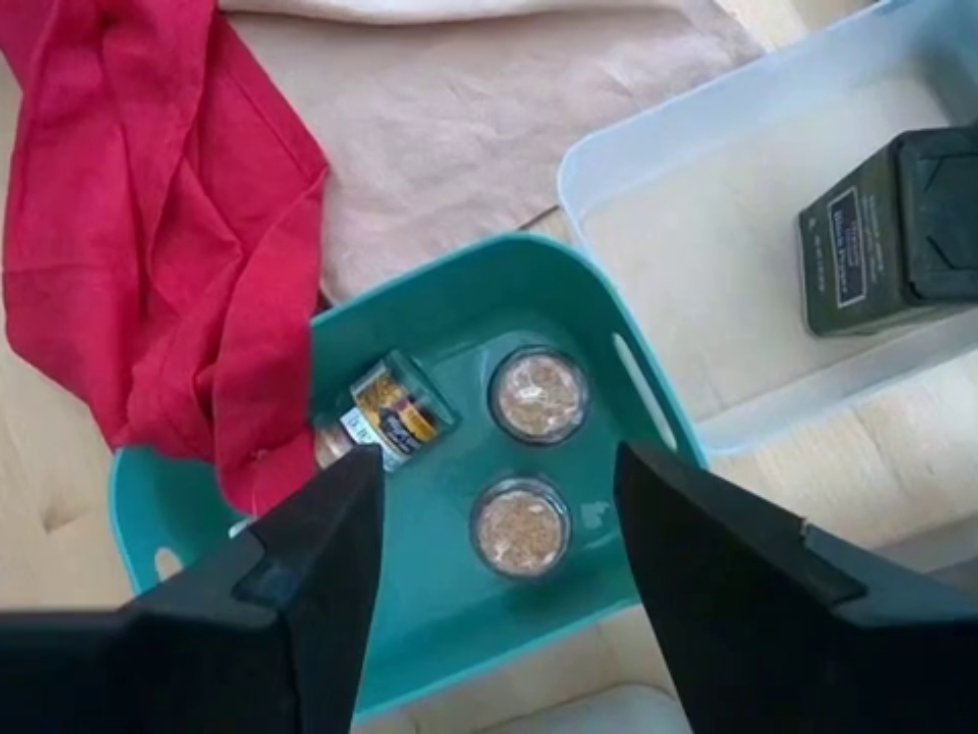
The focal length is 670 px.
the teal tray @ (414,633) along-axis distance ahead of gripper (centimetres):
14
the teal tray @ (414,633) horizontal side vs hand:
left
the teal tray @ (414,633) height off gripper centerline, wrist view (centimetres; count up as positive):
-16
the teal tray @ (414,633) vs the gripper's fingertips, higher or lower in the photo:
lower
